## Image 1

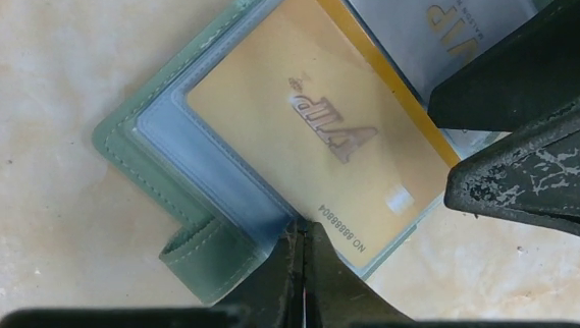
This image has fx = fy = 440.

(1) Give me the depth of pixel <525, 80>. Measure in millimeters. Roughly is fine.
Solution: 138
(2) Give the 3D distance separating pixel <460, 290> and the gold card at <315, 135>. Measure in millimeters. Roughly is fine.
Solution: 97
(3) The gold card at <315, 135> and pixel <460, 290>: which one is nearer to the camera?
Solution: gold card at <315, 135>
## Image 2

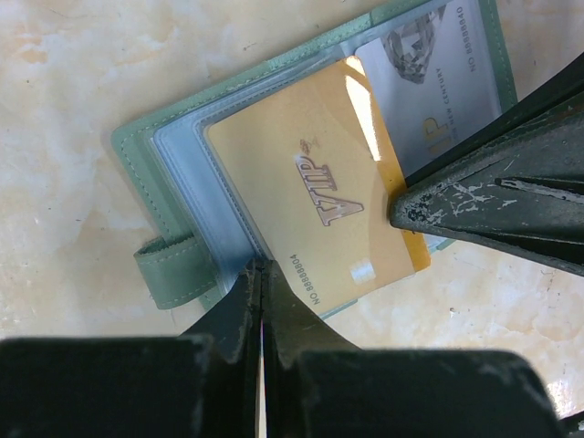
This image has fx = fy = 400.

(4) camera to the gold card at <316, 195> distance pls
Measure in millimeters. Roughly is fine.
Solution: 141
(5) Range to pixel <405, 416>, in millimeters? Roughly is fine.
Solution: 30
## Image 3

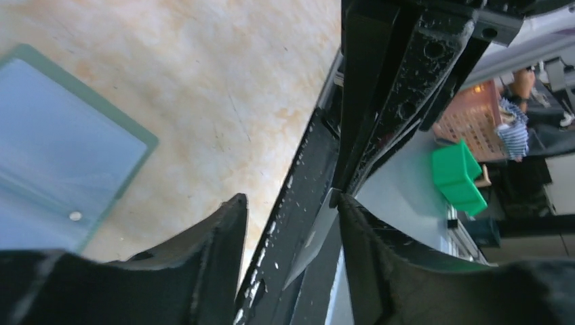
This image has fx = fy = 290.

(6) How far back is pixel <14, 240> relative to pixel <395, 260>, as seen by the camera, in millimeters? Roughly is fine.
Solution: 96
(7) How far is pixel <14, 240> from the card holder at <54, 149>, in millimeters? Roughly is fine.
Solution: 57
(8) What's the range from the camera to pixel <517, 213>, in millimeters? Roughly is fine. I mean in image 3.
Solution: 3889
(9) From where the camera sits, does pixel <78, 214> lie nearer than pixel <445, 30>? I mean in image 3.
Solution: No
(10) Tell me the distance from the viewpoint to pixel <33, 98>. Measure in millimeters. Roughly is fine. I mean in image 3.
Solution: 187
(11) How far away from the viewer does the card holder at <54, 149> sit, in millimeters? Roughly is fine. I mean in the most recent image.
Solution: 185
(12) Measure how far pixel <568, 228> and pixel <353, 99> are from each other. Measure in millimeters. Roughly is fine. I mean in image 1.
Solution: 71
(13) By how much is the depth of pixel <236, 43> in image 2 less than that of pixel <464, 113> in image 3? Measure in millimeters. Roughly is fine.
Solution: 627
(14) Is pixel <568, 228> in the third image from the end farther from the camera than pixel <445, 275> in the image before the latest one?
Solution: No
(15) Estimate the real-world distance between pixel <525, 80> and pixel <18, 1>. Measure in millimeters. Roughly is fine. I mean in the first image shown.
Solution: 152
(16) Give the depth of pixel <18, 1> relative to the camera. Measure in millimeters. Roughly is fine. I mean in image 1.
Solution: 126
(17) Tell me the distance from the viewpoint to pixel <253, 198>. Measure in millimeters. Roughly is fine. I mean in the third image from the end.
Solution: 141
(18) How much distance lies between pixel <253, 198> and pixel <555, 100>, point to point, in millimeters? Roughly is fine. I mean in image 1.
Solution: 102
